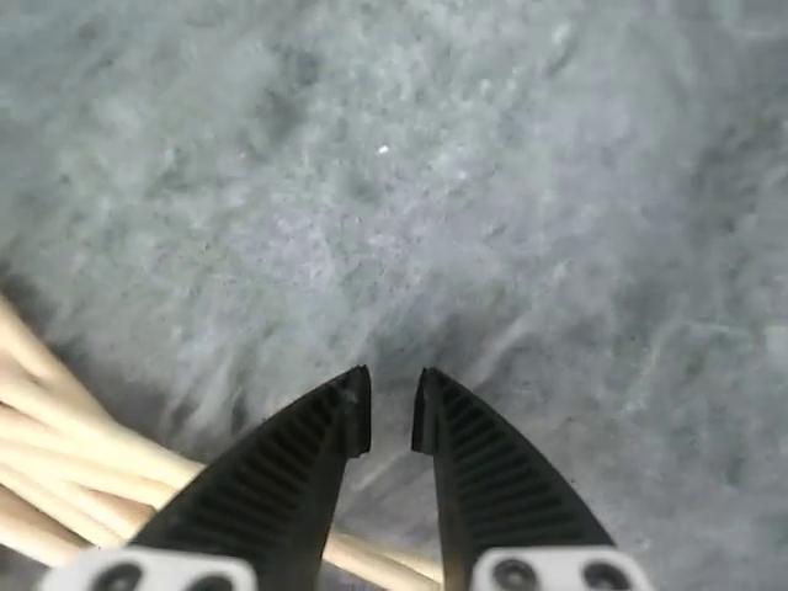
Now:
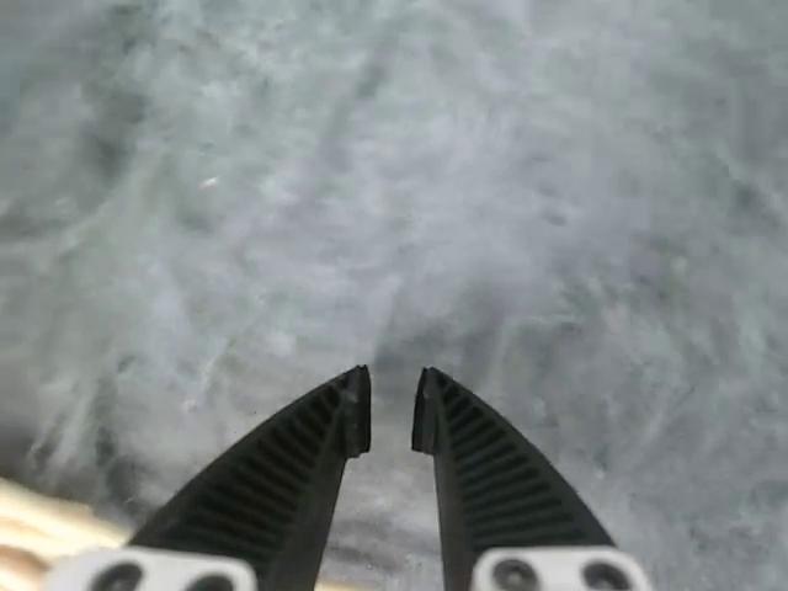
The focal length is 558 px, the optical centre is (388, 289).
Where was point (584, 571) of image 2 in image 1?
on the gripper
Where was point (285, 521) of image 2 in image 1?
on the gripper
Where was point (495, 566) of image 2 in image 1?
on the gripper
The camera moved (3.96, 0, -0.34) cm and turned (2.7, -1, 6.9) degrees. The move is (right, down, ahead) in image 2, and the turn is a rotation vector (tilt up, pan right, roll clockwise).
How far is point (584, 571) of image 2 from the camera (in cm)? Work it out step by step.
In image 1: it moves with the camera, so can't triangulate
Depth ≈ 7.2 cm
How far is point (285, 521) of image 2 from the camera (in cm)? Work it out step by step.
In image 1: it moves with the camera, so can't triangulate
Depth ≈ 8.6 cm
